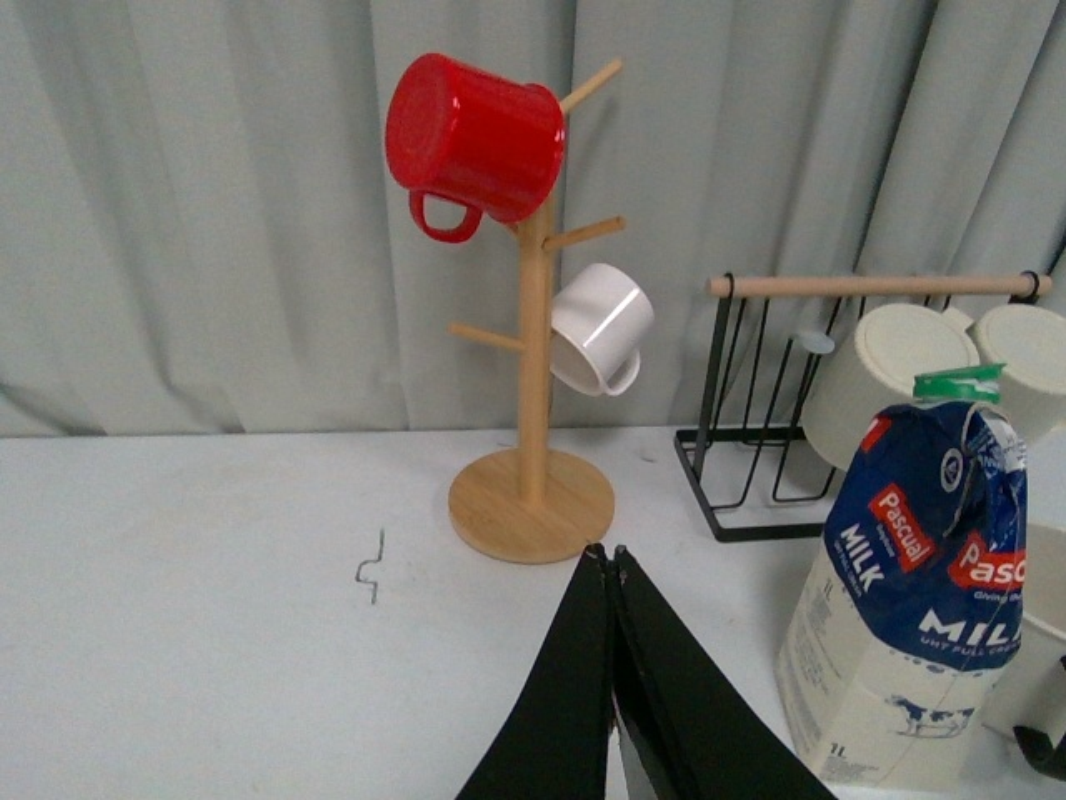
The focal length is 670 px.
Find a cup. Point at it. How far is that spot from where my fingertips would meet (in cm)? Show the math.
Where the fingertips would meet: pixel (591, 551), depth ~ 10.2 cm
Cup: pixel (602, 315), depth ~ 44.1 cm
Forward = object depth - fingertip depth = 44.1 - 10.2 = 33.9 cm
Right of the fingertips ~ 3.7 cm
Down from the fingertips ~ -8.4 cm
Distance = sqrt(forward**2 + right**2 + down**2) = sqrt(33.9**2 + 3.7**2 + (-8.4)**2) = 35.1 cm
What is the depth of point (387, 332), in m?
0.526
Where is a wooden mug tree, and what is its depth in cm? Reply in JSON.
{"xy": [527, 504], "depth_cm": 49.4}
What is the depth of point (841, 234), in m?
0.516
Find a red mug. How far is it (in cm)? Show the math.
Pixel: (475, 140)
Edges: (385, 130), (554, 183)
Size in pixels = sqrt((554 - 385)**2 + (183 - 130)**2) = 177 px
Physical size ~ 9.1 cm
Distance from the camera = focal length * physical size / size in pixels = 670 * 9.1 / 177 = 34.4 cm
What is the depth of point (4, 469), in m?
0.544
